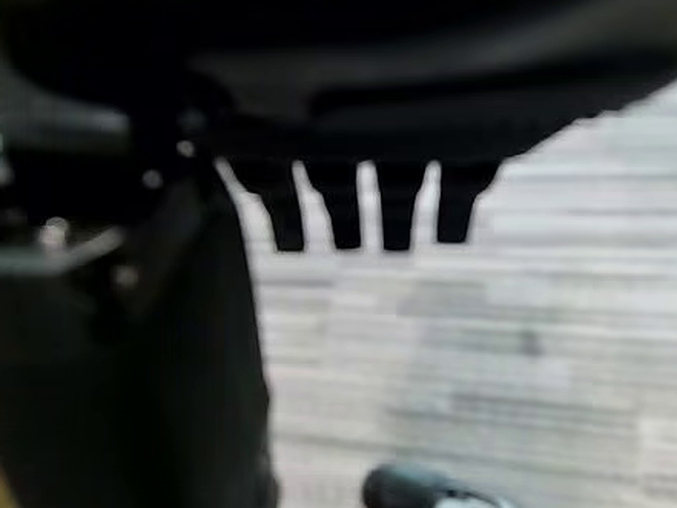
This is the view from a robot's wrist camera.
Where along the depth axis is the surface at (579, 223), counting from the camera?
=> 61.1 centimetres
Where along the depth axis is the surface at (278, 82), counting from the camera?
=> 5.4 centimetres
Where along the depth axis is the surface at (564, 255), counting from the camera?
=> 60.2 centimetres
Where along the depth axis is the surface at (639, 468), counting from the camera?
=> 48.0 centimetres
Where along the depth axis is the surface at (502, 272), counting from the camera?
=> 62.4 centimetres
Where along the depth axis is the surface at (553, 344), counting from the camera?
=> 56.4 centimetres
